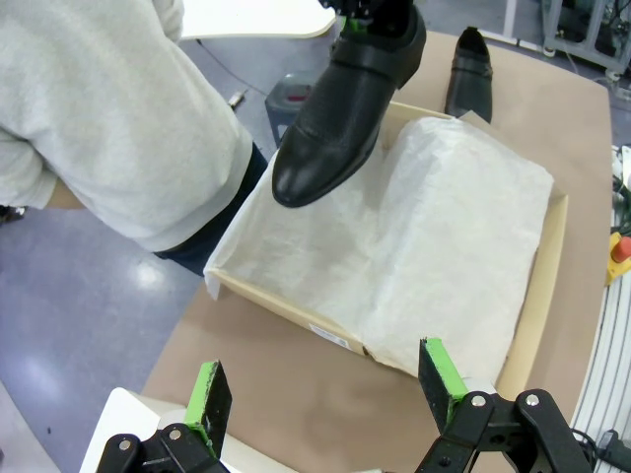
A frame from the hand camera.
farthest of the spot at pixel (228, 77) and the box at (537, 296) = The spot at pixel (228, 77)
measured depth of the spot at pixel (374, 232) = 539 mm
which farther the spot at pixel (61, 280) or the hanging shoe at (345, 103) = The spot at pixel (61, 280)
